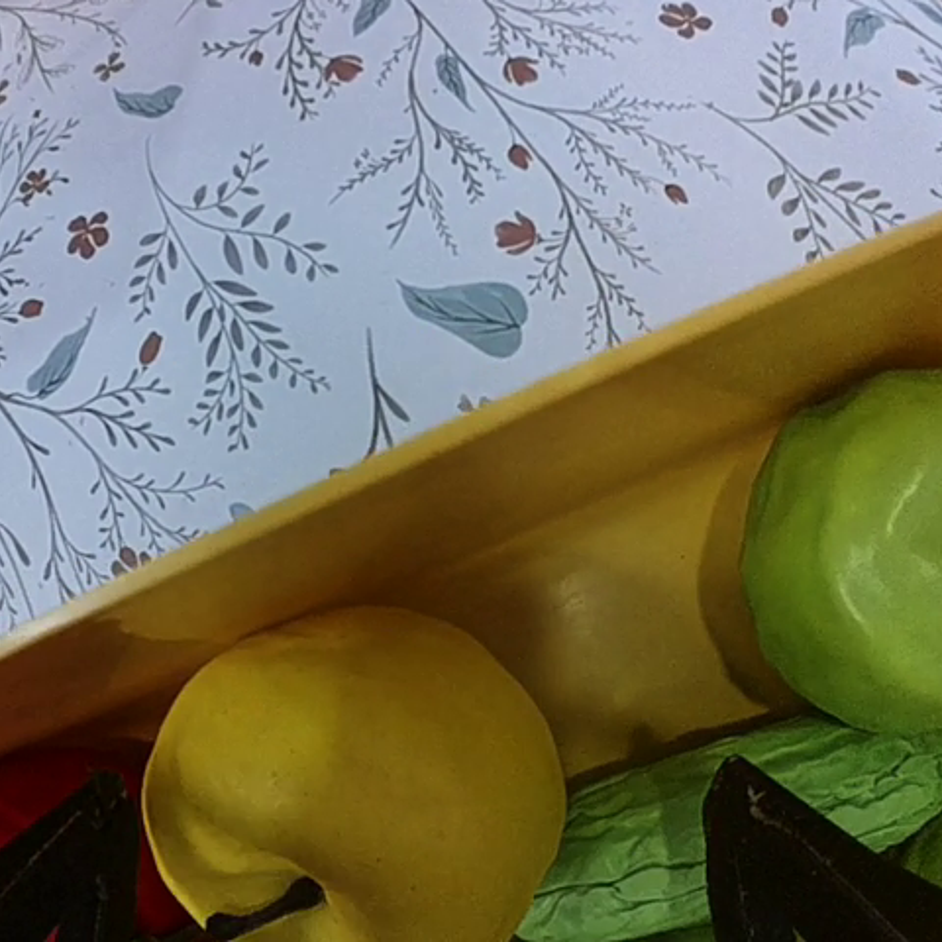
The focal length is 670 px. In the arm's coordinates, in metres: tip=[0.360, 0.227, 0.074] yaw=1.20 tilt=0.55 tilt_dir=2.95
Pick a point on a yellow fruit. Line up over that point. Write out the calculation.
Yellow fruit: at (352, 776)
Going straight down, the gripper lands at: (419, 808)
Gap right in the image ≈ -0.008 m
Gap up in the image ≈ 0.009 m
Image right, in the arm's axes = (cos(yaw), sin(yaw)) = (cos(1.20), sin(1.20)) = (0.362, 0.932)
Image up, in the arm's axes = (-sin(yaw), cos(yaw)) = (-0.932, 0.362)
Move = gap right · image right + gap up · image up = -0.008 · (0.362, 0.932) + 0.009 · (-0.932, 0.362) = (-0.011, -0.004) m
New position = tip + move = (0.360, 0.227) + (-0.011, -0.004) = (0.349, 0.223) m
Distance to move = √((-0.011)² + (-0.004)²) = 0.012 m
Lined up already (within 0.02 m)? 0.012 < 0.02, so yes
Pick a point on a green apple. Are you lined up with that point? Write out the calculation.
Green apple: at (899, 548)
Going straight down, the gripper lands at: (419, 808)
Gap right in the image ≈ 0.079 m
Gap up in the image ≈ 0.037 m
Image right, in the arm's axes = (cos(yaw), sin(yaw)) = (cos(1.20), sin(1.20)) = (0.362, 0.932)
Image up, in the arm's axes = (-sin(yaw), cos(yaw)) = (-0.932, 0.362)
Move = gap right · image right + gap up · image up = 0.079 · (0.362, 0.932) + 0.037 · (-0.932, 0.362) = (-0.006, 0.087) m
New position = tip + move = (0.360, 0.227) + (-0.006, 0.087) = (0.354, 0.314) m
Distance to move = √((-0.006)² + 0.087²) = 0.087 m
Lined up (within 0.02 m)? 0.087 ≥ 0.02, so no
